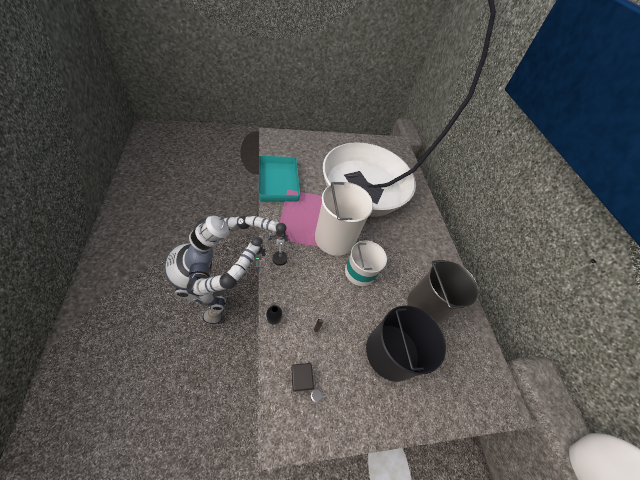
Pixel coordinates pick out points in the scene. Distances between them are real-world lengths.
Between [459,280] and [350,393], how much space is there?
1.02 meters

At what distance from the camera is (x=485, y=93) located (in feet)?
8.89

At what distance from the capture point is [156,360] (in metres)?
2.34

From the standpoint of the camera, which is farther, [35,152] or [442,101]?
[442,101]

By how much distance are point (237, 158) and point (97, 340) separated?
250.8cm

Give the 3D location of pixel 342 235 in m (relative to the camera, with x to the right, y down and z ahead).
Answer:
(0.156, -0.031, 1.987)

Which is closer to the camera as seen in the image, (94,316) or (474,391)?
(474,391)

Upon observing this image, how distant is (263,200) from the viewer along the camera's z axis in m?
2.40

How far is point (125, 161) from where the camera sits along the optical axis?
11.422 ft

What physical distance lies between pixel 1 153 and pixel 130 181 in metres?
1.41

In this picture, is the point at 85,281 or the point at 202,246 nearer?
the point at 202,246

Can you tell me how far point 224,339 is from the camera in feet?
8.24

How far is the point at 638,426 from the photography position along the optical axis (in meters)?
1.62

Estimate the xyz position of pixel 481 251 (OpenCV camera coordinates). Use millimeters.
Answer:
(1569, 112, 2779)

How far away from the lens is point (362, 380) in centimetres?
174.3

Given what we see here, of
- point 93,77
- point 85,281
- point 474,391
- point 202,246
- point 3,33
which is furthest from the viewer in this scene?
point 93,77

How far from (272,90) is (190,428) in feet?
12.56

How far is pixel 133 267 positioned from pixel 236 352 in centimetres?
131.6

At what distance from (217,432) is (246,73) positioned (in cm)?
385.1

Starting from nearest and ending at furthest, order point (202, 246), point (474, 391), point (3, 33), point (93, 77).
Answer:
point (202, 246) < point (474, 391) < point (3, 33) < point (93, 77)

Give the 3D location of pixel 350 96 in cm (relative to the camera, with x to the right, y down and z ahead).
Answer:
(43.1, -202.5, 403.8)

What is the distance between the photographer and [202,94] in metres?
3.78

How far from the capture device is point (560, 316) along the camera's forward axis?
6.696 ft
